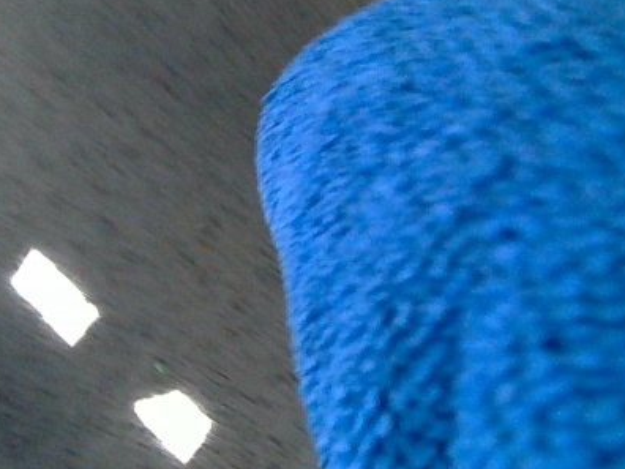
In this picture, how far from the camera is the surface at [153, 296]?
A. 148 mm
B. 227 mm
B
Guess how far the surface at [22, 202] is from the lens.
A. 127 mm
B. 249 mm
B
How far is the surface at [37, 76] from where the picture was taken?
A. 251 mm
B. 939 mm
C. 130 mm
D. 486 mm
A
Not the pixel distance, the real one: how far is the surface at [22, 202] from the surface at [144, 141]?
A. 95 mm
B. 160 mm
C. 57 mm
C
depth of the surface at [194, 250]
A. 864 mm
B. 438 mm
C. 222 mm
C
